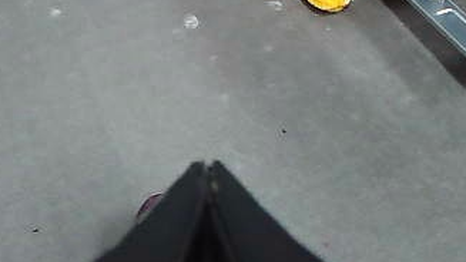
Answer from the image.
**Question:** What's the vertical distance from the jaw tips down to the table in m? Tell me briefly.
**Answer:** The drop is 0.329 metres.

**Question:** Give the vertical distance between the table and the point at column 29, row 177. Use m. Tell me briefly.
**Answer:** It's 0.000 metres up.

